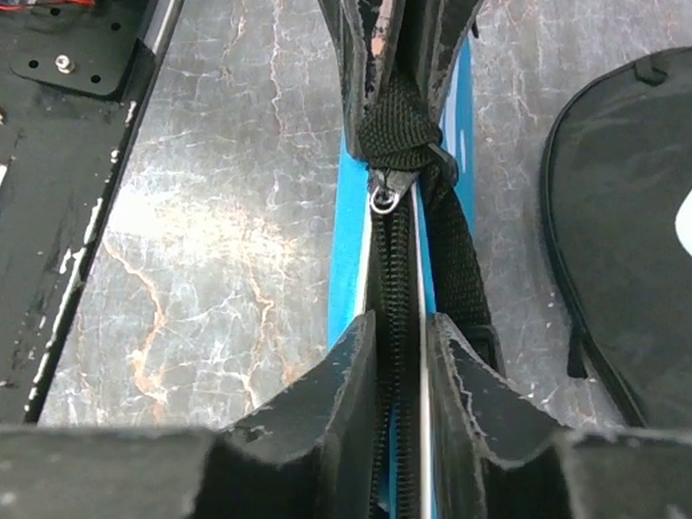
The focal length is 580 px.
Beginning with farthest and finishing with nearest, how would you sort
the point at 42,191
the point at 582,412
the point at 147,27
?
the point at 147,27 > the point at 42,191 > the point at 582,412

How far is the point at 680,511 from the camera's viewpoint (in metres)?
0.03

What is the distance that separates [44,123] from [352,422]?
377mm

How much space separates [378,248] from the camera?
142 mm

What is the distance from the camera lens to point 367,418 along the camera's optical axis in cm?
11.3

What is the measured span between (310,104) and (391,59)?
27.7 centimetres

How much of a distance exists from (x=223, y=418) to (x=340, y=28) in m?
0.26

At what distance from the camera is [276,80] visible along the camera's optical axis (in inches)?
15.87

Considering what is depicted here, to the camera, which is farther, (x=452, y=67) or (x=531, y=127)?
(x=531, y=127)

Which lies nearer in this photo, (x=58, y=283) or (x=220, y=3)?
(x=58, y=283)

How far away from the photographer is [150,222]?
0.38 metres

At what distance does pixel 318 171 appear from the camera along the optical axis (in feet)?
1.27

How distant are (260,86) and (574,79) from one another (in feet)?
0.74

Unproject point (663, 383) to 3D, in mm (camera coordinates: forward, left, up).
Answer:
(336, -196, -77)

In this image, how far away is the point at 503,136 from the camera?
0.40 m

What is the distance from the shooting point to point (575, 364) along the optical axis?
35.3 cm

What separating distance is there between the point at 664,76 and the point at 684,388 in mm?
202

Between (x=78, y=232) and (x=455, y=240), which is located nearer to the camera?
(x=455, y=240)

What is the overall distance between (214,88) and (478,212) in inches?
7.77

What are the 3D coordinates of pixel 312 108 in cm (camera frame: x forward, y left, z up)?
(39.9, 2.2, 10.3)

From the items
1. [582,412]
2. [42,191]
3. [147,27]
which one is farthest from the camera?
[147,27]

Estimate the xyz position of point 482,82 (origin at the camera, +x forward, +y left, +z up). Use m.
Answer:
(0.405, -0.098, 0.127)

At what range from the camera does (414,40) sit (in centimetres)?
13.0
